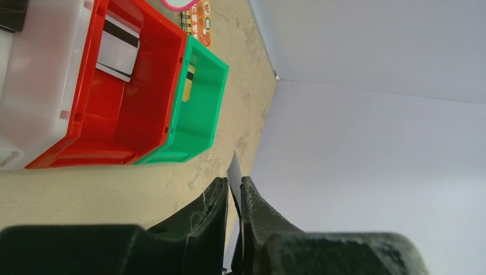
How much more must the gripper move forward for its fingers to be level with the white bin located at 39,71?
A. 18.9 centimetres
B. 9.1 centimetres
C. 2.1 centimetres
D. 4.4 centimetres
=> B.
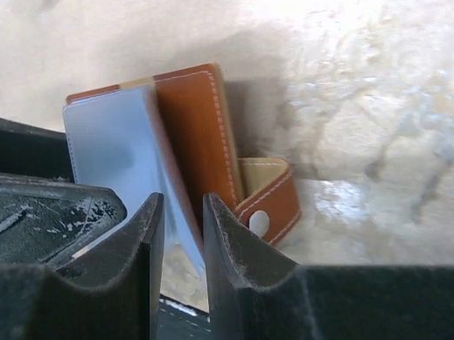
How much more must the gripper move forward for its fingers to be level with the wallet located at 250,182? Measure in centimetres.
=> 1.4 centimetres
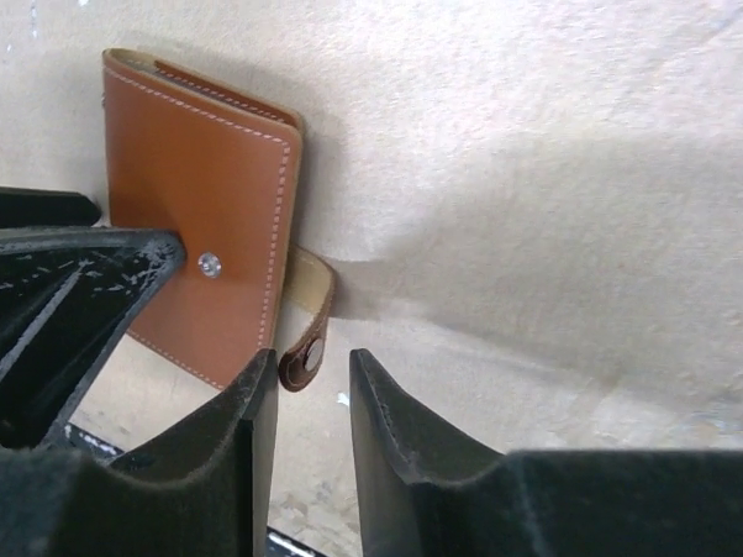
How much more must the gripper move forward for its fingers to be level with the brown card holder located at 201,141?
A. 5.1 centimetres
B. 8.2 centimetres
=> A.
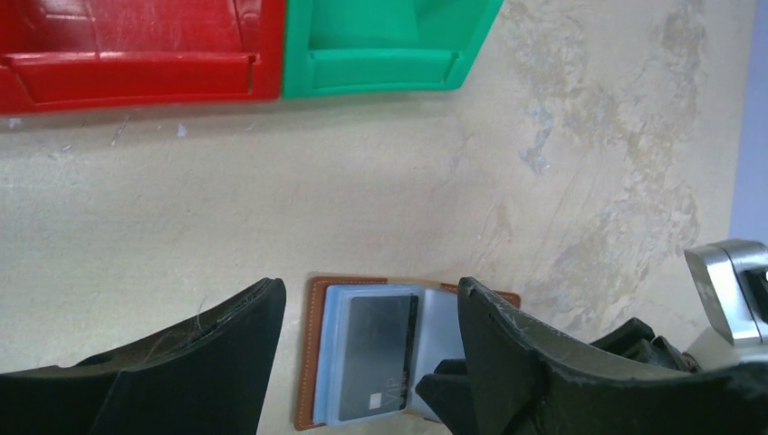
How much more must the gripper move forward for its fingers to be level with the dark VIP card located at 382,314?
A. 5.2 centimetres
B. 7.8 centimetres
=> A.
